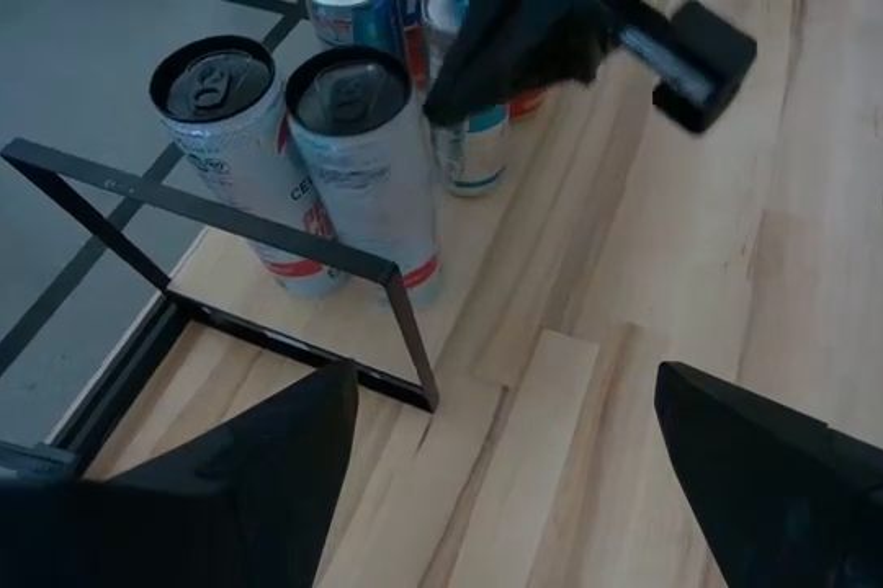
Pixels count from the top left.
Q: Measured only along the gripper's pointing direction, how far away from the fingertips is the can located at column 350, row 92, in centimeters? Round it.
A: 14 cm
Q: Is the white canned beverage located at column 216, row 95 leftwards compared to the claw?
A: Yep
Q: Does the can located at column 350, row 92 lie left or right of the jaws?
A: Left
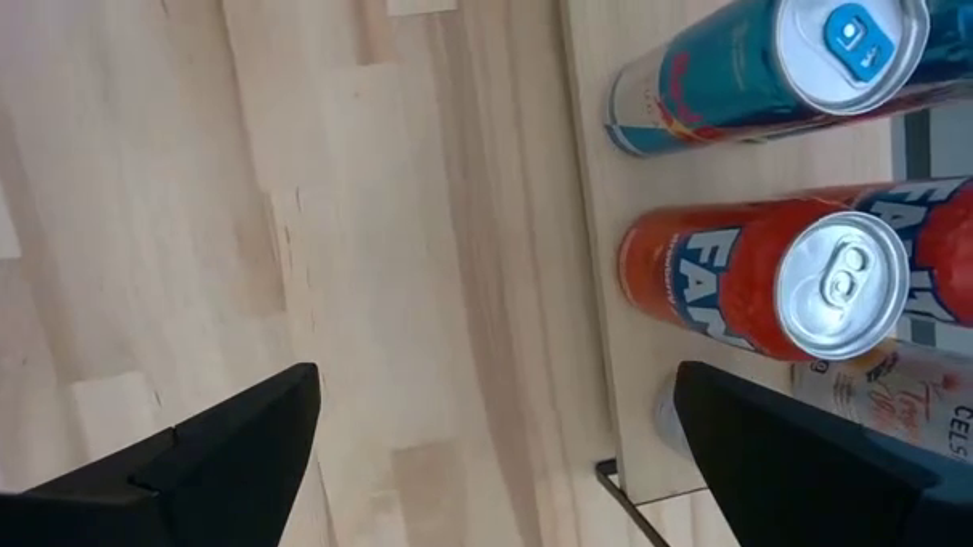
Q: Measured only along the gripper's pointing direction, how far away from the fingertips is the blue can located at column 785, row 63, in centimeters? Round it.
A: 8 cm
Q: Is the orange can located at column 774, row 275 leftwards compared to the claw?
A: Nope
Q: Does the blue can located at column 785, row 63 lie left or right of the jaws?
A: Right
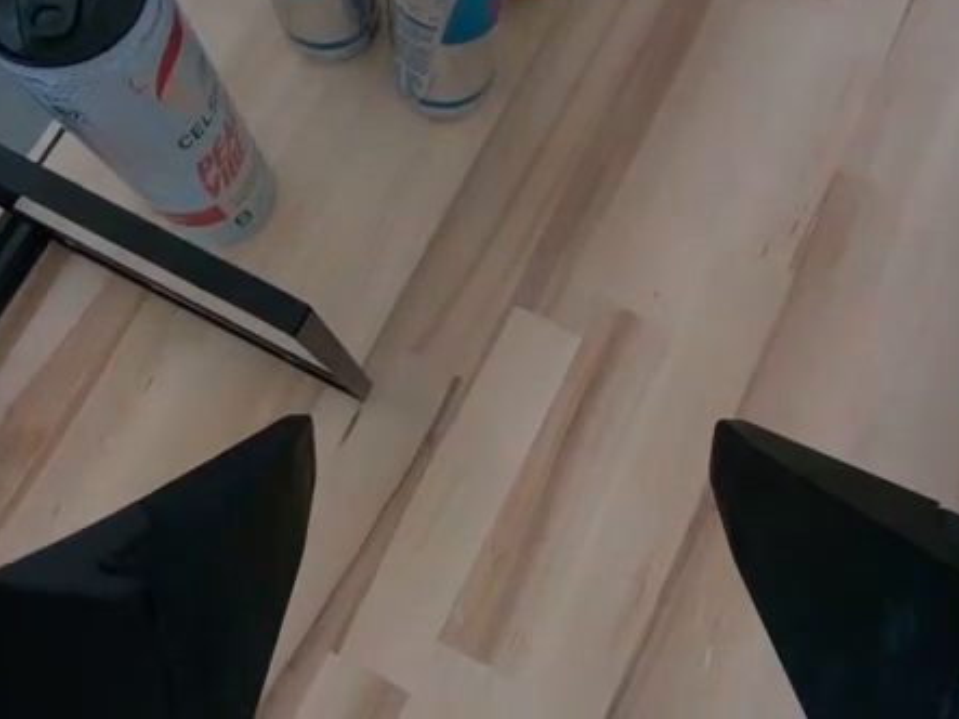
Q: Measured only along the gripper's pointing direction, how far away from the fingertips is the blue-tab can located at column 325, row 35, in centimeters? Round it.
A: 28 cm
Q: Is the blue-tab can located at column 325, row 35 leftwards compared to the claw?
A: Yep
